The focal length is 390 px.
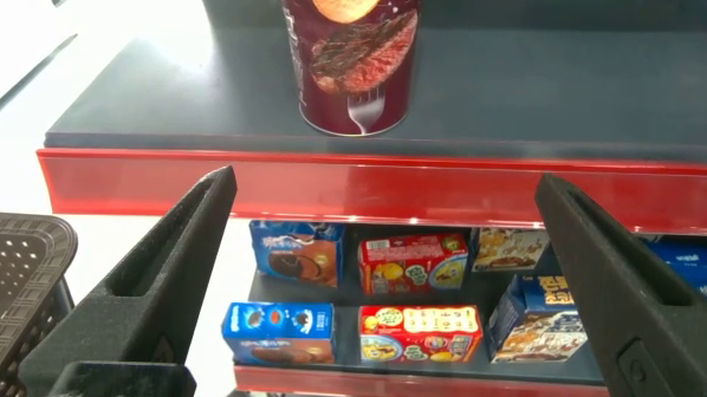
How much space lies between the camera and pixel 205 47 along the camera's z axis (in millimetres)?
261

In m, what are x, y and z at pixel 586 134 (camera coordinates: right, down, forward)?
(0.115, -0.032, 0.190)

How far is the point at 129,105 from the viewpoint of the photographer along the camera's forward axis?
21.4 cm

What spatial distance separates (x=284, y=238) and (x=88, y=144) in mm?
312

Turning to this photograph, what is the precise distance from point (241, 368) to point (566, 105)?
0.442 meters

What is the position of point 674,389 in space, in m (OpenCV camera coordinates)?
(0.058, 0.035, 0.069)

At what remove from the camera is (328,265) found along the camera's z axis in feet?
1.676

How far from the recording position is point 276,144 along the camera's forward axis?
194 mm

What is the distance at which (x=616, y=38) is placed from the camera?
0.257 m

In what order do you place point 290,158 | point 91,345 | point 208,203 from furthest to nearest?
point 290,158 → point 208,203 → point 91,345

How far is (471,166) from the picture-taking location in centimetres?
18.7

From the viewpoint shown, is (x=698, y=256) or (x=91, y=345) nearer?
(x=91, y=345)

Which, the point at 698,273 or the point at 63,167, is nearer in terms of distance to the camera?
the point at 63,167

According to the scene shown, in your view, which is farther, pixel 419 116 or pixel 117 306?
pixel 419 116

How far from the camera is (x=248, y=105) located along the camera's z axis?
213 mm

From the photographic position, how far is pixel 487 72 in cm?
23.0

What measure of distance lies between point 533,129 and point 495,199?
40 millimetres

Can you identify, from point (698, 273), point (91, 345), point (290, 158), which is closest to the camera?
point (91, 345)

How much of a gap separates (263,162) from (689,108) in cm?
22.6

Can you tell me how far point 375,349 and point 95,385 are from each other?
1.349 ft

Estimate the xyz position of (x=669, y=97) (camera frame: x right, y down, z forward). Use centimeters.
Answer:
(17.4, -5.5, 21.1)

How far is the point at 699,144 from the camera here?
7.20 inches

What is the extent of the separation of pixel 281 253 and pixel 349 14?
1.321 ft
